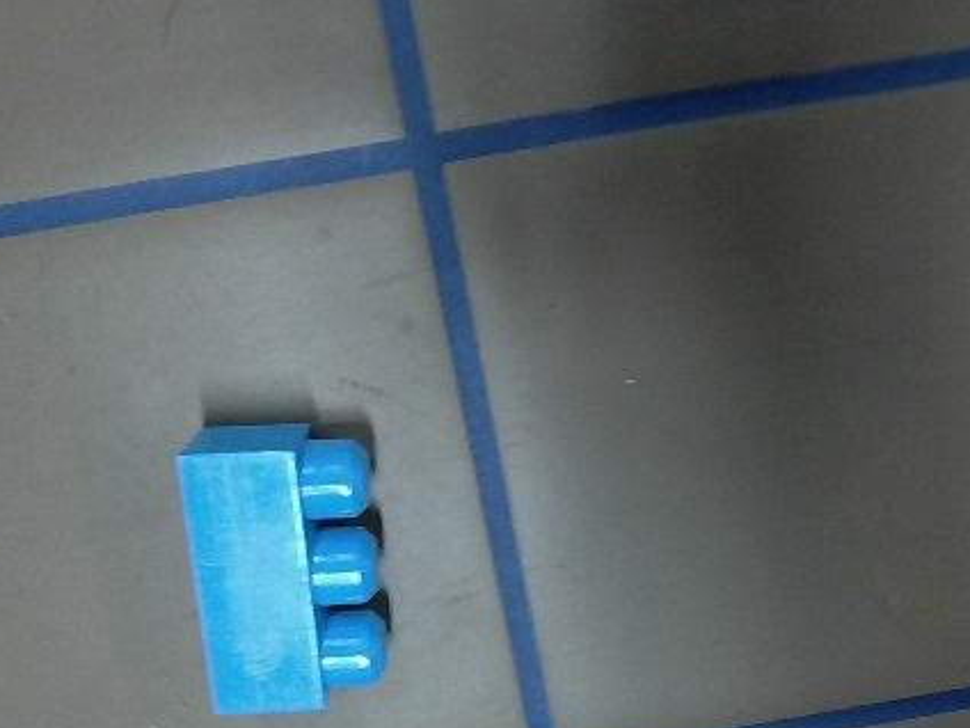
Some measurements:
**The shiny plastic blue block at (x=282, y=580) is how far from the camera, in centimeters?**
35.0 cm

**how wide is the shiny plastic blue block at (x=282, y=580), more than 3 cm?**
yes

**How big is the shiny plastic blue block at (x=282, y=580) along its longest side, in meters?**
0.098 m

